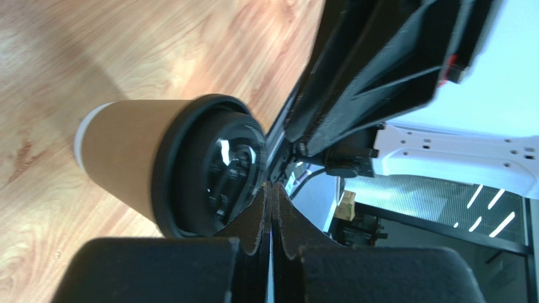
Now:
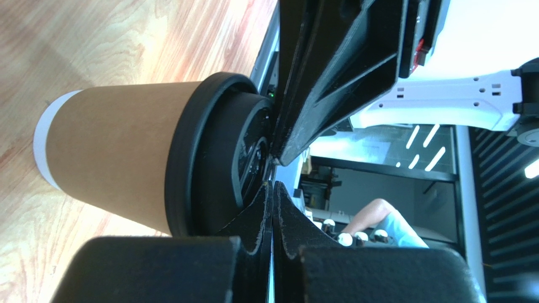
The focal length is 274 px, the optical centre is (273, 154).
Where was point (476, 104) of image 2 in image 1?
[506, 165]
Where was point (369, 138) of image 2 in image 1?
[422, 191]
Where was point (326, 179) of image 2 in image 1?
[371, 230]
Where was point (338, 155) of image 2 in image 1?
[385, 205]
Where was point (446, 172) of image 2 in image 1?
[516, 242]
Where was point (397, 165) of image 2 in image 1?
[455, 225]
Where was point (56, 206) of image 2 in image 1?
[71, 201]
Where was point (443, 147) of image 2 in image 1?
[512, 212]
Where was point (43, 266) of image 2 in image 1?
[50, 250]
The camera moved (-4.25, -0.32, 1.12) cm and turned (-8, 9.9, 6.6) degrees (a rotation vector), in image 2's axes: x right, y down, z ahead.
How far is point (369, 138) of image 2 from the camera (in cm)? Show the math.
In image 1: (422, 191)
Lens distortion: small
Without the rotation = (422, 191) rotated by (8, -9.9, -6.6) degrees = (366, 138)
Parallax in x = 366 − 369 = -3 px, too small to triangulate
Depth ≈ 436.5 cm
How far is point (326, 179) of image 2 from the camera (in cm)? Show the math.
In image 1: (371, 230)
Lens distortion: small
Without the rotation = (371, 230) rotated by (8, -9.9, -6.6) degrees = (324, 179)
Parallax in x = 324 − 326 = -2 px, too small to triangulate
Depth ≈ 478.5 cm
